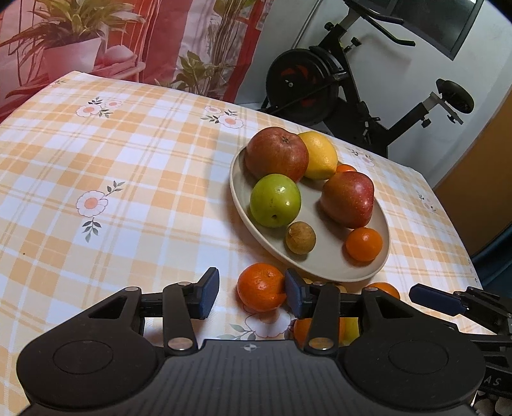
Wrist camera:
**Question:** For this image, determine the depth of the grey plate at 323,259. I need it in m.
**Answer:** 0.221 m

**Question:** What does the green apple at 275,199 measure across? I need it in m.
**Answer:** 0.045 m

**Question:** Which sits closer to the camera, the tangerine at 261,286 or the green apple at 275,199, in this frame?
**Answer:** the tangerine

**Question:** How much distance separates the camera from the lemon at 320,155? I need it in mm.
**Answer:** 258 mm

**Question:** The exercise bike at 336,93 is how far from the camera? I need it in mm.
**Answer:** 1067 mm

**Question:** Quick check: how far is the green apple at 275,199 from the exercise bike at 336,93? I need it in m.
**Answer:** 1.158 m

